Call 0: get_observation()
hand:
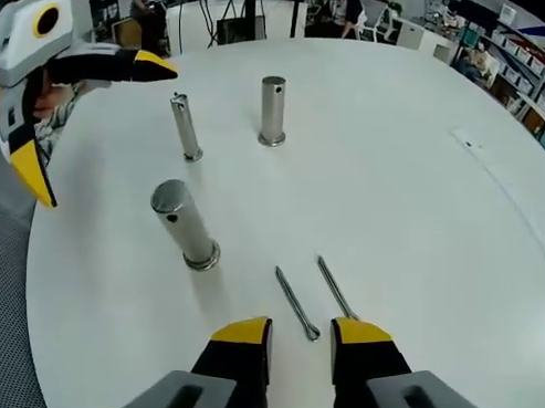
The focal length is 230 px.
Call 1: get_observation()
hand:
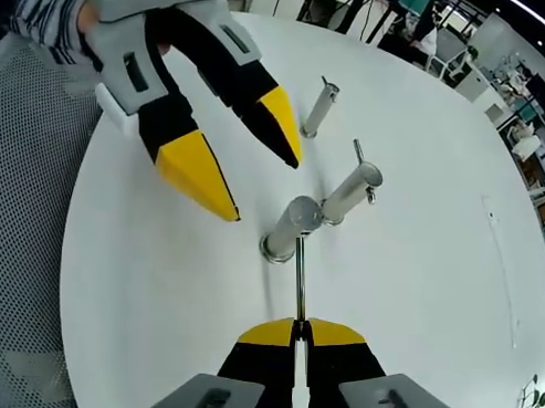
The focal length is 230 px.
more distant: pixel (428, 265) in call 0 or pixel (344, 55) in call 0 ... pixel (344, 55) in call 0
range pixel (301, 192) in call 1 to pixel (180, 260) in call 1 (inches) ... 4.4
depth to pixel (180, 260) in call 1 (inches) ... 6.0
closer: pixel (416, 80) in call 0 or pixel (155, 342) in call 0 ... pixel (155, 342) in call 0
